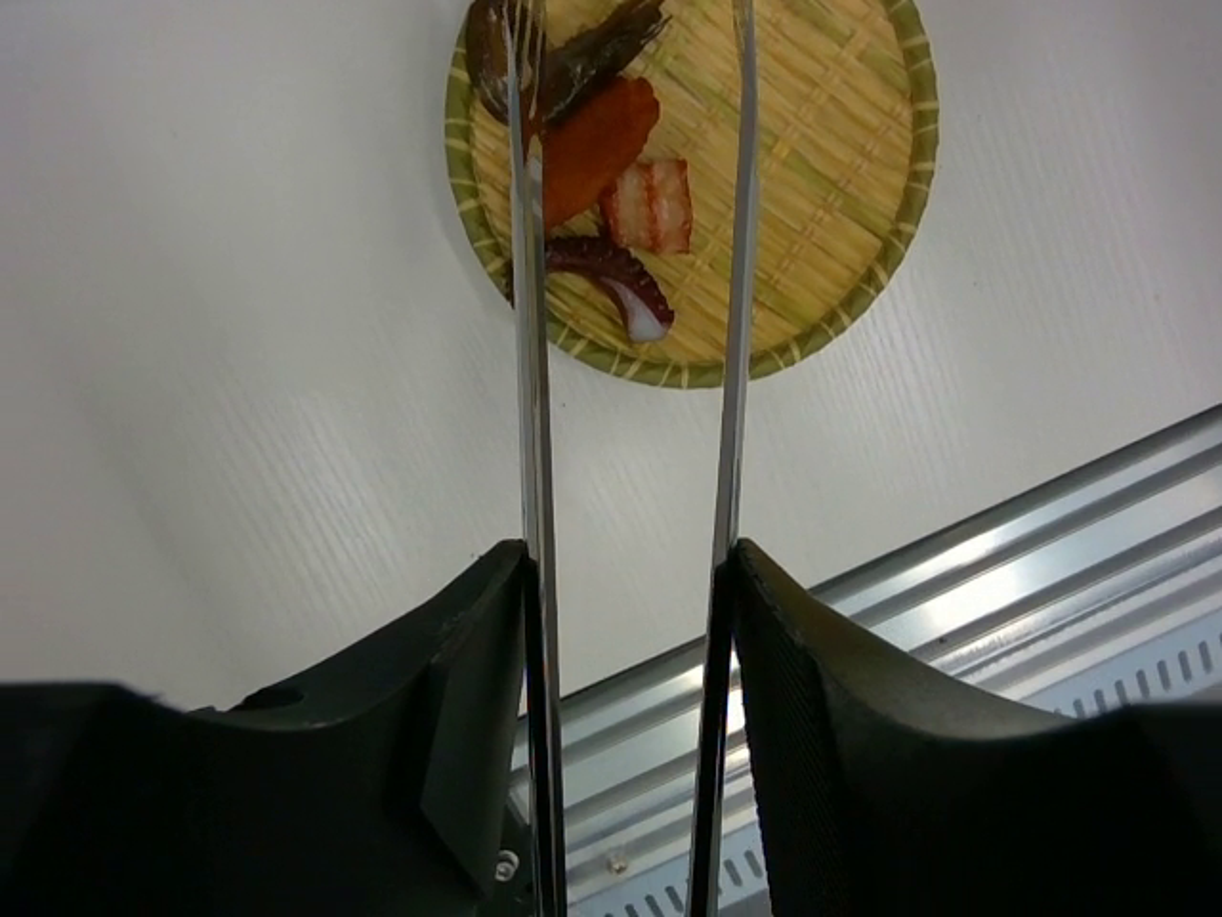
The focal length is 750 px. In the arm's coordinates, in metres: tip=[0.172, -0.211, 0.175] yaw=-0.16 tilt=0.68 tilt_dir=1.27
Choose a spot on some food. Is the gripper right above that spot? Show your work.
Food: pixel (646, 205)
Where the gripper would land: (586, 429)
Offset right in the picture ≈ 0.022 m
Offset up in the picture ≈ 0.086 m
Picture right, in the arm's axes = (cos(yaw), sin(yaw)) = (cos(-0.16), sin(-0.16)) = (0.987, -0.159)
Picture up, in the arm's axes = (-sin(yaw), cos(yaw)) = (0.159, 0.987)
Move = offset right · picture right + offset up · picture up = 0.022 · (0.987, -0.159) + 0.086 · (0.159, 0.987) = (0.035, 0.081) m
New position = tip + move = (0.172, -0.211) + (0.035, 0.081) = (0.207, -0.130) m
Distance to move = √(0.035² + 0.081²) = 0.088 m
Lined up (within 0.02 m)? 0.088 ≥ 0.02, so no
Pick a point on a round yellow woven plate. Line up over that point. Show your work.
Round yellow woven plate: pixel (846, 65)
Where the gripper would land: (586, 429)
Offset right in the picture ≈ 0.097 m
Offset up in the picture ≈ 0.135 m
Picture right, in the arm's axes = (cos(yaw), sin(yaw)) = (cos(-0.16), sin(-0.16)) = (0.987, -0.159)
Picture up, in the arm's axes = (-sin(yaw), cos(yaw)) = (0.159, 0.987)
Move = offset right · picture right + offset up · picture up = 0.097 · (0.987, -0.159) + 0.135 · (0.159, 0.987) = (0.117, 0.118) m
New position = tip + move = (0.172, -0.211) + (0.117, 0.118) = (0.289, -0.093) m
Distance to move = √(0.117² + 0.118²) = 0.166 m
Already lined up (within 0.02 m)? 0.166 ≥ 0.02, so no
